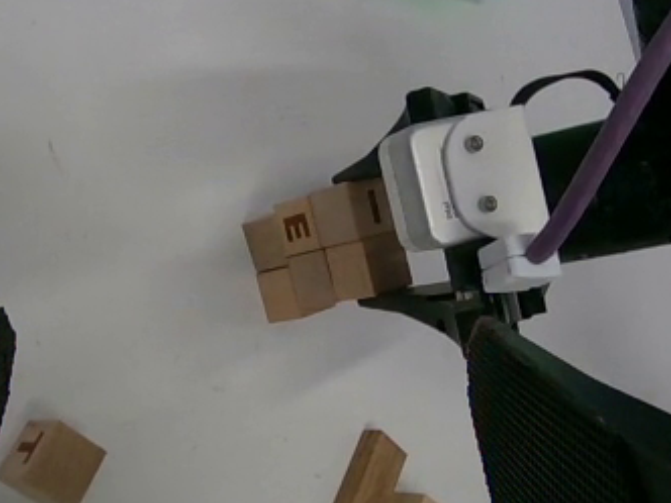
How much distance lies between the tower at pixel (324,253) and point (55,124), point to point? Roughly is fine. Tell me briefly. Estimated: 0.15 m.
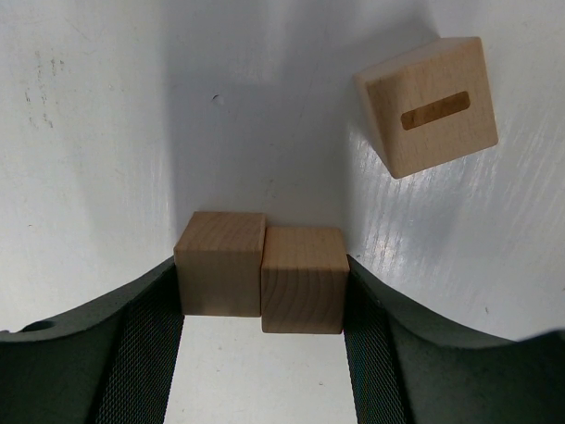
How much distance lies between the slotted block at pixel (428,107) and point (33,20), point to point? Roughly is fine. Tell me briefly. Estimated: 0.13 m.
